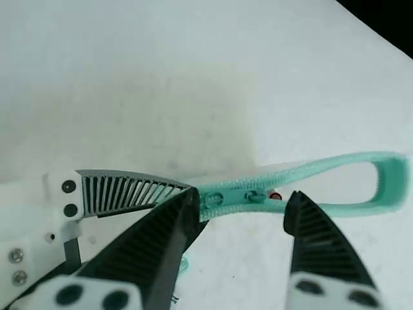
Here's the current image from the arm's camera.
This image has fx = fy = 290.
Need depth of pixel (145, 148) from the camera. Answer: 33.5 cm.
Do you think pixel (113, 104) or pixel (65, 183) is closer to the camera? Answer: Pixel (65, 183).
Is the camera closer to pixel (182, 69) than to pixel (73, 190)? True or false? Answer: False.
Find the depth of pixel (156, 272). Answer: 8.9 cm.
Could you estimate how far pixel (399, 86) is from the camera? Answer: 39.4 cm.
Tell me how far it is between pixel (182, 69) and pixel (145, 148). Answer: 11.2 cm.
